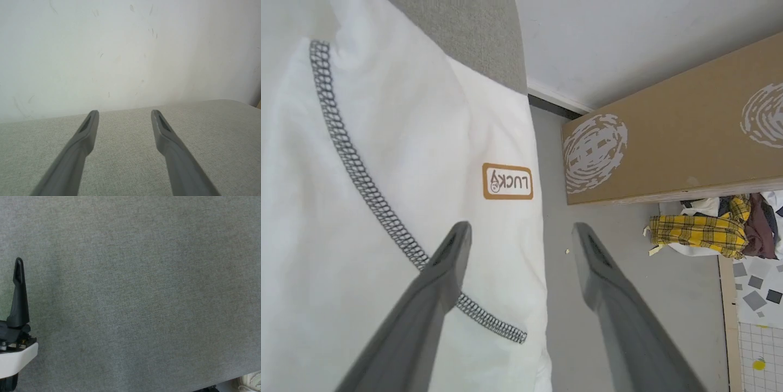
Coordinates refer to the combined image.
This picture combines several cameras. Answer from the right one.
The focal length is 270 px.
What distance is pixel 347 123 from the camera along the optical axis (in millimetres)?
133

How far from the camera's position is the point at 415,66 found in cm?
16.0

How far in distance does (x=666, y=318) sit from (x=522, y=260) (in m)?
1.03

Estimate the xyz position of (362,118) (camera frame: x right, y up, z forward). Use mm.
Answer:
(-84, 41, 138)

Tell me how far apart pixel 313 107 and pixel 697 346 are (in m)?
1.40

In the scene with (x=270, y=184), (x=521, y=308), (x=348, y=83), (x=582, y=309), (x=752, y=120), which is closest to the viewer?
(x=270, y=184)

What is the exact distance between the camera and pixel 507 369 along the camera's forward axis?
15.9cm

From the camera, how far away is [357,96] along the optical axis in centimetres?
13.7

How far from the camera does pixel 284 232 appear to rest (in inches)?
4.35

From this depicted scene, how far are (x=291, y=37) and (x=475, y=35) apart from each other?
0.425 feet

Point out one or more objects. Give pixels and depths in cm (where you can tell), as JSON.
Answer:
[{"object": "small brown-edged label", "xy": [507, 181]}, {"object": "brown board", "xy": [719, 136], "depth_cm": 49.2}]

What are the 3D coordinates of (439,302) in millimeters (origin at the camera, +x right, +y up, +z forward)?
(-23, -30, 75)

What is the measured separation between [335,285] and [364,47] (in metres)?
0.12

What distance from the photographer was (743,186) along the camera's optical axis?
518mm

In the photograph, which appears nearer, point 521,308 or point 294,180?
point 294,180

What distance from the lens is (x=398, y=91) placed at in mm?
152

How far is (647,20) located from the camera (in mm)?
459

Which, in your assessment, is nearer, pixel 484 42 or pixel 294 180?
pixel 294 180
